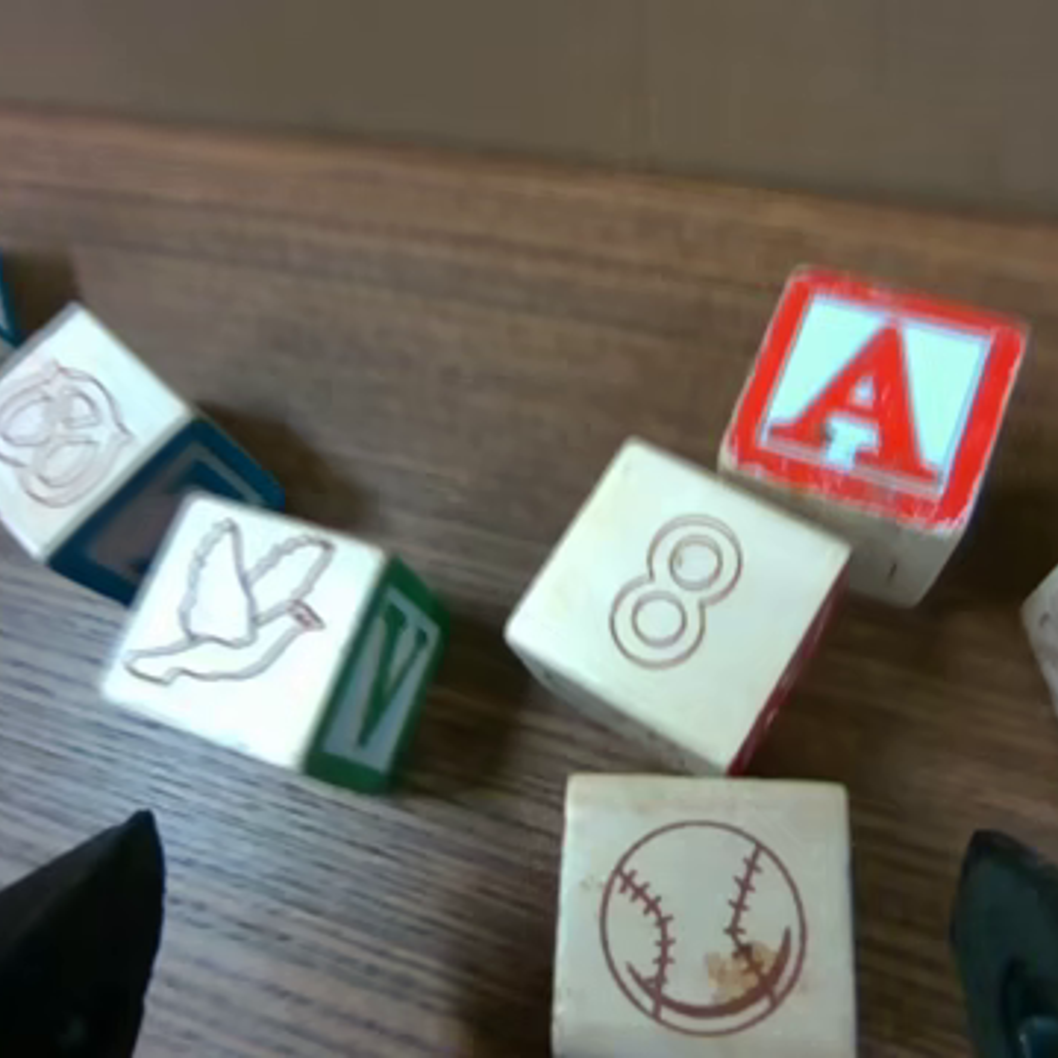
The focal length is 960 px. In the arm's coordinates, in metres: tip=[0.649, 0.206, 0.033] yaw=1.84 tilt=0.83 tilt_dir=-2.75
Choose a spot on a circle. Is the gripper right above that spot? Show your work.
Circle: at (739, 921)
Where the gripper would land: (565, 878)
Error right in the picture: about 0.017 m
Error up in the picture: about -0.005 m
Picture right, in the arm's axes = (cos(yaw), sin(yaw)) = (cos(1.84), sin(1.84)) = (-0.266, 0.964)
Picture up, in the arm's axes = (-sin(yaw), cos(yaw)) = (-0.964, -0.266)
Move = error right * picture right + error up * picture up = 0.017 * (-0.266, 0.964) + (-0.005) * (-0.964, -0.266) = (0.000, 0.018) m
Target = tip + move = (0.649, 0.206) + (0.000, 0.018) = (0.649, 0.224) m
Distance to move = sqrt(0.000^2 + 0.018^2) = 0.018 m
Lined up (within 0.02 m)? 0.018 < 0.02, so yes
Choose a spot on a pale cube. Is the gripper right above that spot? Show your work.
Pale cube: at (668, 618)
Where the gripper would land: (565, 878)
Error right in the picture: about 0.012 m
Error up in the picture: about 0.028 m
Picture right, in the arm's axes = (cos(yaw), sin(yaw)) = (cos(1.84), sin(1.84)) = (-0.266, 0.964)
Picture up, in the arm's axes = (-sin(yaw), cos(yaw)) = (-0.964, -0.266)
Move = error right * picture right + error up * picture up = 0.012 * (-0.266, 0.964) + 0.028 * (-0.964, -0.266) = (-0.030, 0.004) m
Target = tip + move = (0.649, 0.206) + (-0.030, 0.004) = (0.619, 0.210) m
Distance to move = sqrt((-0.030)^2 + 0.004^2) = 0.030 m
Lined up (within 0.02 m)? 0.030 >= 0.02, so no
